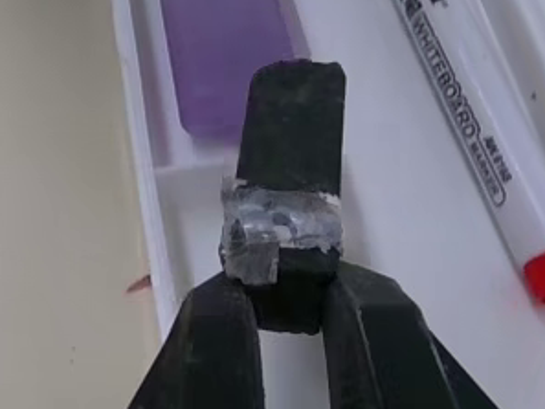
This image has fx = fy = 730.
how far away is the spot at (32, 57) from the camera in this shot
6.4 in
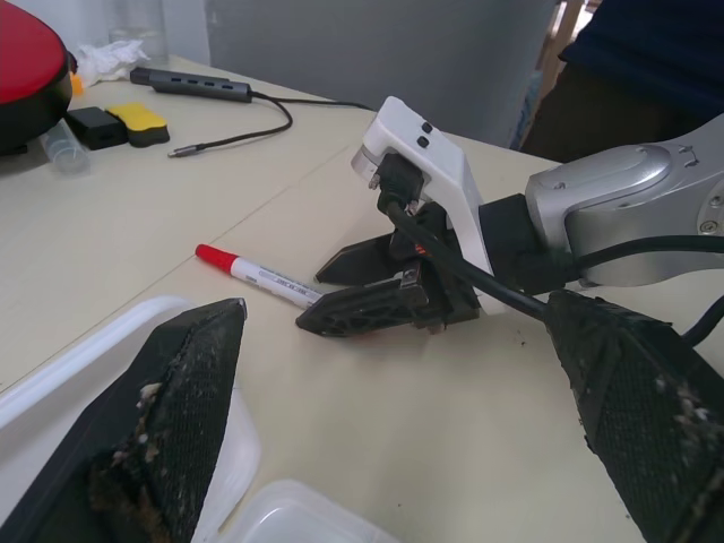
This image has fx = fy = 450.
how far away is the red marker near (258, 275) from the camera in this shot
11.2 in
